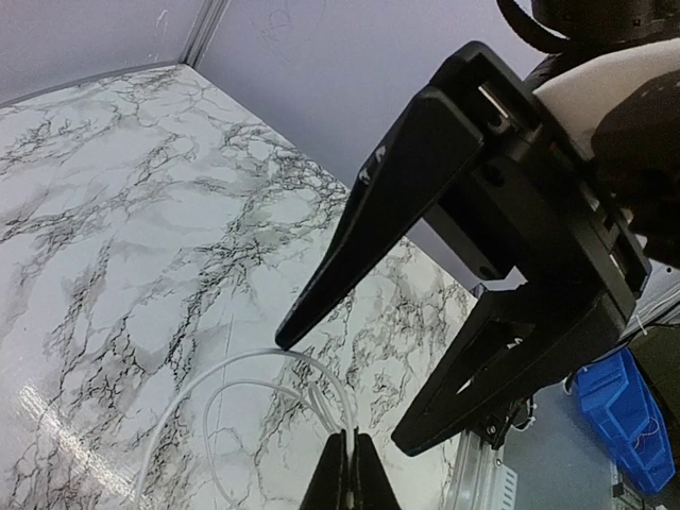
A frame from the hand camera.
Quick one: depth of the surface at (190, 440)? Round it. Around 0.23 meters.
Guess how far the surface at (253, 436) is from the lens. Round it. Around 0.26 meters.
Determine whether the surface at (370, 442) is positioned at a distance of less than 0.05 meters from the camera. No.
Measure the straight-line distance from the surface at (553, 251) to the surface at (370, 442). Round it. Around 0.08 meters.
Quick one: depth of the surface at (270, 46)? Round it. Around 0.55 meters.
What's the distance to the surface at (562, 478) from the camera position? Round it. Around 0.44 meters.
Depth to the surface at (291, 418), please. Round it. Around 0.29 meters.
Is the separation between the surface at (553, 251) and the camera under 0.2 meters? Yes.
